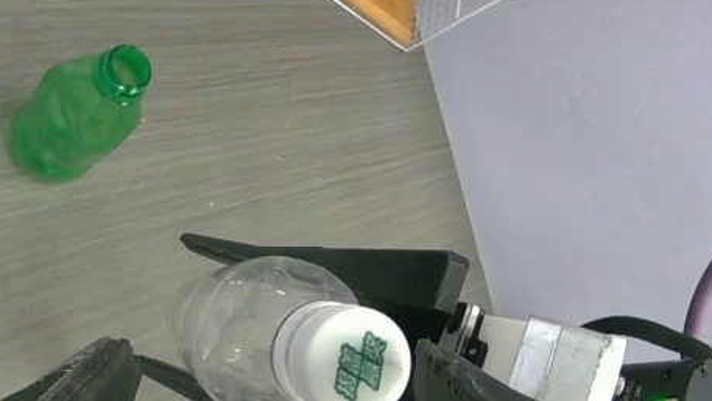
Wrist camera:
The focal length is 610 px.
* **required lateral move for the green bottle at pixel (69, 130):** left
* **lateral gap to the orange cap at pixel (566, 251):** not in frame
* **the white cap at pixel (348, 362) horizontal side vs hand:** right
